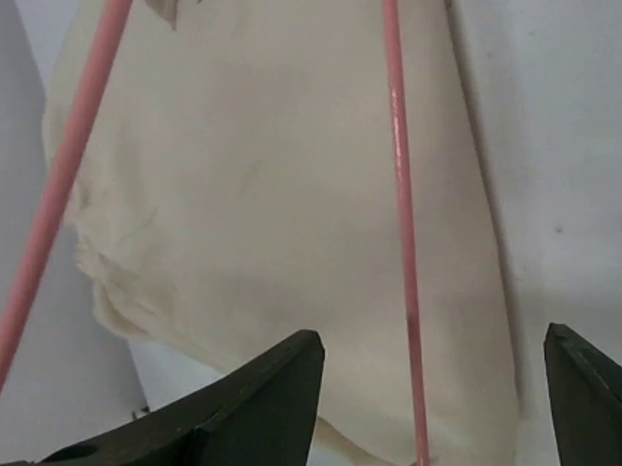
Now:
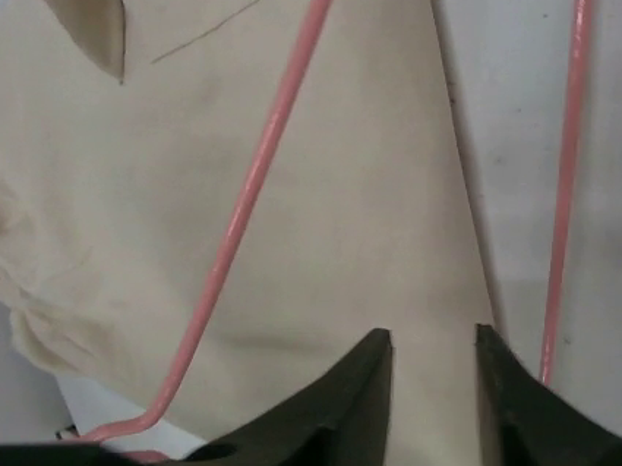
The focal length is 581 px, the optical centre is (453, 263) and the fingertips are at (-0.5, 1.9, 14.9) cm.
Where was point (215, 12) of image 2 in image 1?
out of view
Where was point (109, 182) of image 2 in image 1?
[167, 134]
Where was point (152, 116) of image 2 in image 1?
[199, 57]
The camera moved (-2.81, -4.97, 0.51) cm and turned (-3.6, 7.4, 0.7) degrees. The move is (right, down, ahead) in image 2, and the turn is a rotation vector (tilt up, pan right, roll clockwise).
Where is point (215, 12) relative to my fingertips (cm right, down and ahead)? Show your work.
Same point in image 1: out of view, so can't triangulate
Estimated depth: about 19.6 cm
Right of the camera: about -8.1 cm
Down from the camera: about -8.6 cm
Offset = (right, down, depth) - fingertips = (-8.1, -8.6, 19.6) - (-0.5, 1.9, 14.9) = (-7.6, -10.5, 4.7) cm
Between the fingers? no
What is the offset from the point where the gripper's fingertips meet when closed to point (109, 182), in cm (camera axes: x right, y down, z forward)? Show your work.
Same point in image 1: (167, 134)
Lens distortion: small
With the camera's turn undone = (167, 134) rotated by (3.6, -7.4, -0.7) degrees = (59, 88)
Parallax in y = 88 - 182 = -94 px
Pixels from centre = 88 - 263 = -175 px
Depth = (focal length * move down - pixels from centre * move ahead) / parallax = (581 * (-4.97) - (-175) * 0.51) / (-94) = (-2887.57 - (-89.25)) / (-94) = -2798.32 / (-94) = 29.8 cm
Right of the camera: about -17.9 cm
Down from the camera: about -4.2 cm
Offset = (right, down, depth) - fingertips = (-17.9, -4.2, 29.8) - (-0.5, 1.9, 14.9) = (-17.4, -6.1, 14.9) cm
Between the fingers? no
